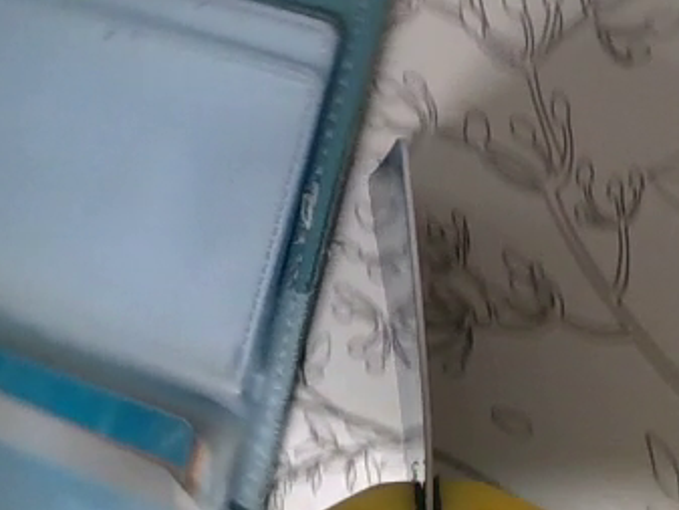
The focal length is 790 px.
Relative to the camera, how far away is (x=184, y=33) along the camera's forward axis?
137mm

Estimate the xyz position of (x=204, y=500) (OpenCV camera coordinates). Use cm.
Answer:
(-2.3, 4.3, 14.3)

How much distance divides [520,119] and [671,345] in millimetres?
42

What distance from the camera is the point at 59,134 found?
0.484 feet

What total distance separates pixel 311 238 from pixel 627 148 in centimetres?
5.4

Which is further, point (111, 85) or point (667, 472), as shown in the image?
point (111, 85)

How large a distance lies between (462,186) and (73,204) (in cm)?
7.1

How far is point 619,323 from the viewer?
119 millimetres

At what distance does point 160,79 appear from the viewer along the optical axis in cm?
13.9

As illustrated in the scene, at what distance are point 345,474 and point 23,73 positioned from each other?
0.094 m

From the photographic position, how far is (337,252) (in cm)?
13.7

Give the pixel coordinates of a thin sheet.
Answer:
(405,325)

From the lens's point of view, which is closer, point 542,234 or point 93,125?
point 542,234

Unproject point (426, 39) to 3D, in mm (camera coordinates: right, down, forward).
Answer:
(14, -35, 127)

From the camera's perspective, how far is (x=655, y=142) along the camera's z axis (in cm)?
11.4

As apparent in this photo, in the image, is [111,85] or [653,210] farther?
[111,85]

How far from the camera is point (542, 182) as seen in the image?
12.2 centimetres

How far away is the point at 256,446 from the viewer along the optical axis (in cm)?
14.6
